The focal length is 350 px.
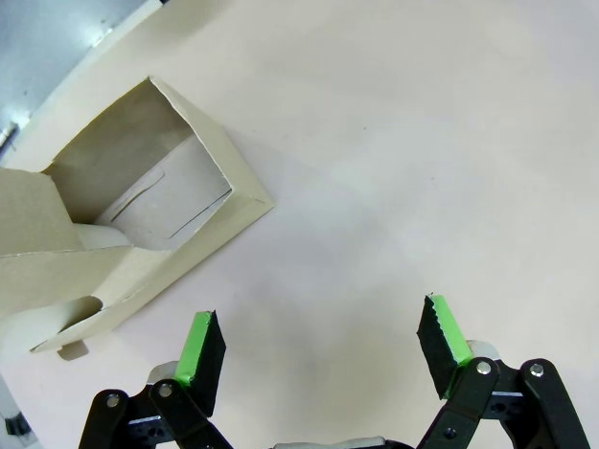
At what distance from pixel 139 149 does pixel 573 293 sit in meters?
0.349

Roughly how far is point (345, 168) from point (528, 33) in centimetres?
21.6

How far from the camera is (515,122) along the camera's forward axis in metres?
0.226

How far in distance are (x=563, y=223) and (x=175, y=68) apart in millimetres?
342

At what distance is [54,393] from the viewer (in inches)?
10.46

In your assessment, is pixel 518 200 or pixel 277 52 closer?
pixel 518 200

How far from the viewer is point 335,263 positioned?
0.238m

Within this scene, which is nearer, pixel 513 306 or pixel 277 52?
pixel 513 306

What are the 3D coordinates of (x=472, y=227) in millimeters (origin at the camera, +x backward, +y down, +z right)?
(-226, 2, 123)

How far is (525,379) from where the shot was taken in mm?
80

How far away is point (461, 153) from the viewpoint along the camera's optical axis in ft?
0.757

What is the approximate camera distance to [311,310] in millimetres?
238

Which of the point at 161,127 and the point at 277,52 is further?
the point at 277,52

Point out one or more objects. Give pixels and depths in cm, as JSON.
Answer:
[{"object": "carrier", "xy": [138, 222], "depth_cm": 26.1}]

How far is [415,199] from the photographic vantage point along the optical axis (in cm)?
23.3

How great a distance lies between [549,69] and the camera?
0.223 m

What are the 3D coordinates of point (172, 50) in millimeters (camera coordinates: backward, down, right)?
(-269, -155, -114)

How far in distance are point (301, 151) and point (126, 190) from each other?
148mm
